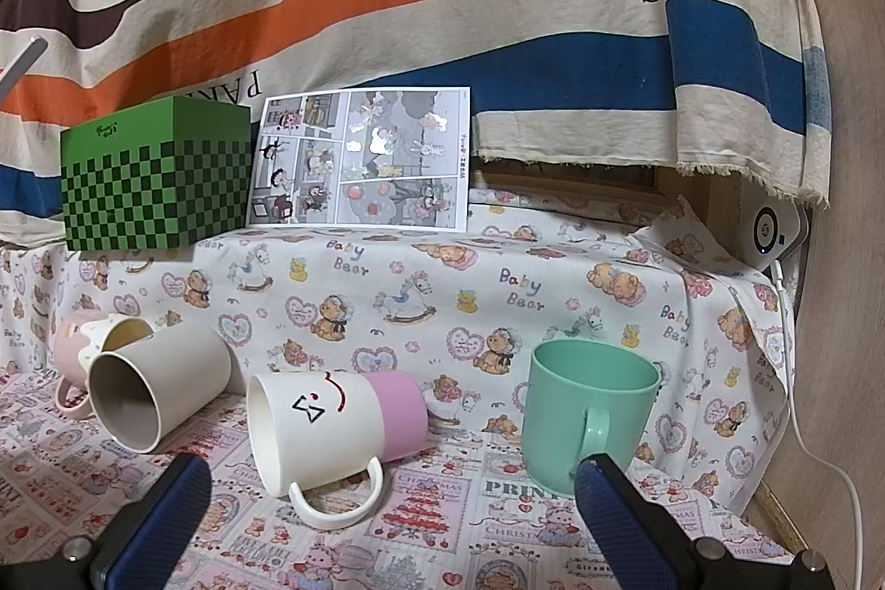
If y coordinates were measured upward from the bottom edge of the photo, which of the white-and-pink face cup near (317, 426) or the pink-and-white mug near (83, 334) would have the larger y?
The pink-and-white mug

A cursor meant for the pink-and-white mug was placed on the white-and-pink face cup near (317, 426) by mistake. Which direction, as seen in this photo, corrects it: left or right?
Left

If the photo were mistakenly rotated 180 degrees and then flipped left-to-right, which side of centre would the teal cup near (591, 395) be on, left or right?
Right

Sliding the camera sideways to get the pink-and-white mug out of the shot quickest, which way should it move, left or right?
Right

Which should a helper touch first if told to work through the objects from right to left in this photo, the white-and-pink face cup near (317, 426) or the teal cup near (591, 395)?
The teal cup

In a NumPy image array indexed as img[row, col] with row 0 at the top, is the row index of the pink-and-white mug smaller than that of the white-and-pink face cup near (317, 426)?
Yes

